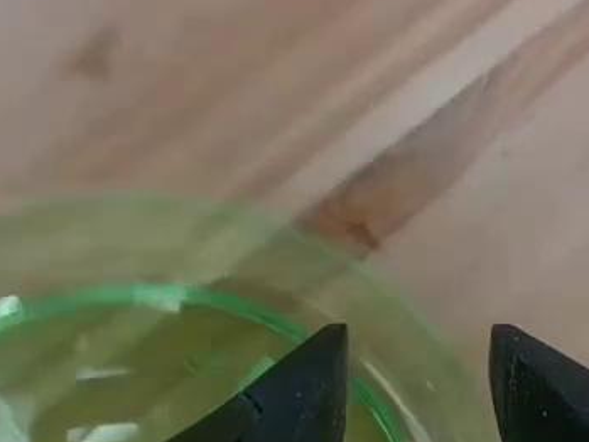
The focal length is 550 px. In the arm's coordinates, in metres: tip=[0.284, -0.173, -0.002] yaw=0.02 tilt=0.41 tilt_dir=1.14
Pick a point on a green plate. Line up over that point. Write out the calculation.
Green plate: at (88, 370)
Going straight down, the gripper lands at: (410, 340)
Offset right in the image ≈ -0.067 m
Offset up in the image ≈ -0.005 m
Image right, in the arm's axes = (cos(yaw), sin(yaw)) = (cos(0.02), sin(0.02)) = (1.000, 0.020)
Image up, in the arm's axes = (-sin(yaw), cos(yaw)) = (-0.020, 1.000)
Move = offset right * image right + offset up * image up = -0.067 * (1.000, 0.020) + (-0.005) * (-0.020, 1.000) = (-0.067, -0.006) m
Target = tip + move = (0.284, -0.173) + (-0.067, -0.006) = (0.217, -0.179) m
Length of the move = sqrt((-0.067)^2 + (-0.006)^2) = 0.067 m
Lined up already (within 0.02 m)? 0.067 >= 0.02, so no
